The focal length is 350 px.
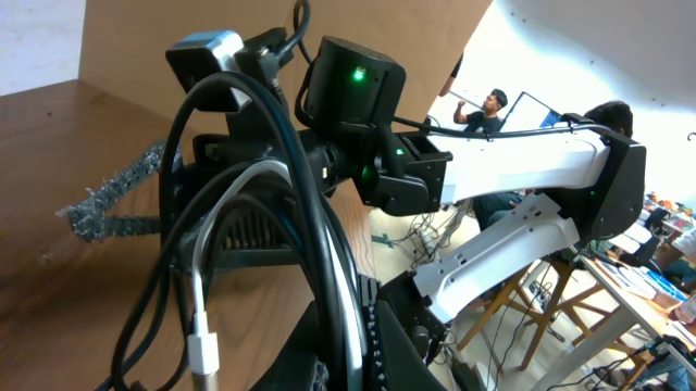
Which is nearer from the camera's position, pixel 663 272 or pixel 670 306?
pixel 670 306

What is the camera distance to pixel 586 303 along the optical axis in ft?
8.144

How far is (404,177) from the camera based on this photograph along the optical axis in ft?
0.979

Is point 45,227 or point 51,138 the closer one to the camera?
point 45,227

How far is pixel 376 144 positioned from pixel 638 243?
76.62 inches

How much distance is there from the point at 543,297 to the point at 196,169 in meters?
2.539

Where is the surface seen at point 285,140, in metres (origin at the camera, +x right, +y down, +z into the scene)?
(-0.015, -0.013, 0.082)

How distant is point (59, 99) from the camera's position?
2.455 ft

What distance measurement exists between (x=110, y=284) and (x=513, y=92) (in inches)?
159.39

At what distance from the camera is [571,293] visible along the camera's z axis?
2.454m

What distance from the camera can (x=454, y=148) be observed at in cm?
32.4

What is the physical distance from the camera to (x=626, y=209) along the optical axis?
384mm

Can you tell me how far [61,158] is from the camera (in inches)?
23.79

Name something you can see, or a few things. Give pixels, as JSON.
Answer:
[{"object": "small plug", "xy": [201, 353]}]

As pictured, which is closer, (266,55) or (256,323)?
(266,55)

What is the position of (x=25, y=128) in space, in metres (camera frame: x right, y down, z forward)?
(-0.580, -0.120, 0.624)

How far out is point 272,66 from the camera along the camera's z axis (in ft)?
0.700

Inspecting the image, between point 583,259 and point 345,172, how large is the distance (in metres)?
1.696
